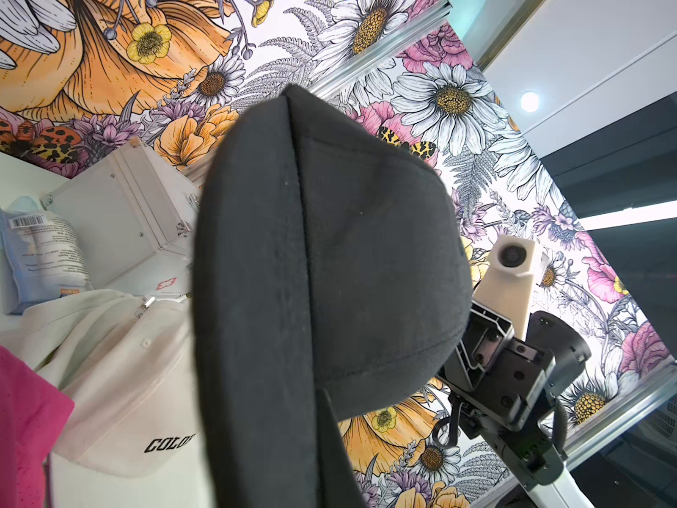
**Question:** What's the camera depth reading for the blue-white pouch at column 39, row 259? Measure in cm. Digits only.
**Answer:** 29.0

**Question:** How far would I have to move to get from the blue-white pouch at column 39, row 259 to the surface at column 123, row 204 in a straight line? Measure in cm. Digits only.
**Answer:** 11.0

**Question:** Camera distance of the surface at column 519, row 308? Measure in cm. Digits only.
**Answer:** 26.7

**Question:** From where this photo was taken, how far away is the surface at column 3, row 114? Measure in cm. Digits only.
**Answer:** 31.9

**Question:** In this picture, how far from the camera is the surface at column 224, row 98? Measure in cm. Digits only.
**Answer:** 56.0

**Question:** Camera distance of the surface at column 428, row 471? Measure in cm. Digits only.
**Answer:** 73.3

